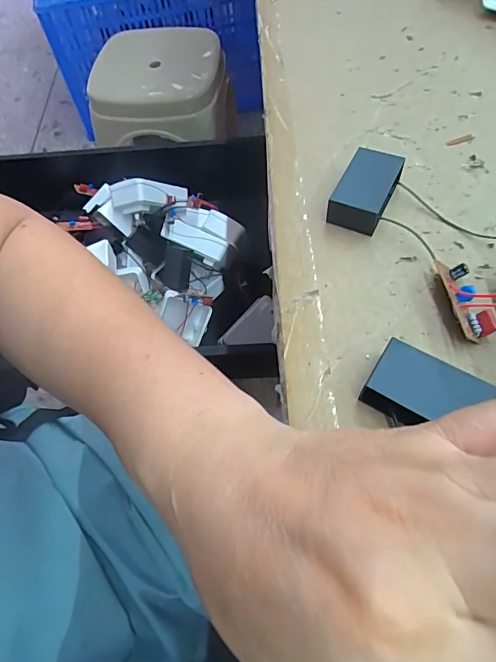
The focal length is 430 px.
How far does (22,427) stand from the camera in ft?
1.236

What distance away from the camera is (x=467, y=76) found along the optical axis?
0.314 m

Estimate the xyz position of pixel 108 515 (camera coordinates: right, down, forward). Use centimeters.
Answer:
(-11.1, 14.7, 34.2)

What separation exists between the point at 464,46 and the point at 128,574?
1.582ft

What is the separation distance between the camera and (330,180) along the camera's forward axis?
0.267 metres

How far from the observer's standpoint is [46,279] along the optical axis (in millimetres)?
207

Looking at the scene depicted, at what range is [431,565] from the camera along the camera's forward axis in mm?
90

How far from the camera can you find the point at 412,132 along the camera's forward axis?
0.286 m

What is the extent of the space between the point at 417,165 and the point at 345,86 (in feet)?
0.320

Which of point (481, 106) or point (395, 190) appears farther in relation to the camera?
point (481, 106)

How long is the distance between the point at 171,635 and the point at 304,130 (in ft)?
1.454

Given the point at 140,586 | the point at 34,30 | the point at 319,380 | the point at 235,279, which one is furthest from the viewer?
the point at 34,30

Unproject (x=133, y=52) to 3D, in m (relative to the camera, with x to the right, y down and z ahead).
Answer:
(-0.263, -0.640, 1.006)

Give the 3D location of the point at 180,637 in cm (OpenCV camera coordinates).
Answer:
(-6.4, 29.2, 41.1)

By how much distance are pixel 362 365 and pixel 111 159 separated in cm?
57.8

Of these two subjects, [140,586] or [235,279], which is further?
[235,279]

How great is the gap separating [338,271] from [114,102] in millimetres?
871

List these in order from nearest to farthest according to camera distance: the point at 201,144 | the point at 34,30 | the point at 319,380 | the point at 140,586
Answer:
the point at 319,380 → the point at 140,586 → the point at 201,144 → the point at 34,30

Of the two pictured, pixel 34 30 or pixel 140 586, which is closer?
pixel 140 586

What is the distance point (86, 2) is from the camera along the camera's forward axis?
135.5 cm

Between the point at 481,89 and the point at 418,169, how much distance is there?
0.096 meters

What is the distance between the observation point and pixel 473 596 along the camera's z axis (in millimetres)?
89

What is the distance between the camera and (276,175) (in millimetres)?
273
